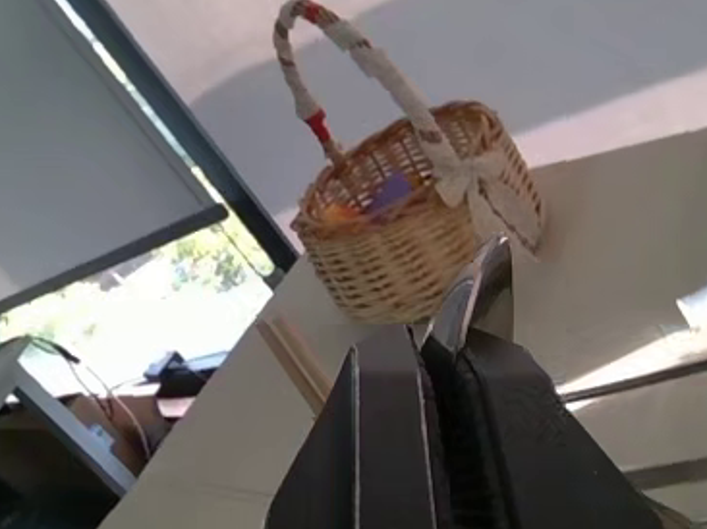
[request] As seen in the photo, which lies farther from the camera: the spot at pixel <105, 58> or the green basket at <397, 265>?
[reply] No green basket in this image.
[request] Where in the image can you see the wicker basket?
[reply] <406, 226>
[request] Please determine how far apart the spot at pixel <636, 508> and the spot at pixel <145, 491> are. [centimeters]
[reply] 67.4
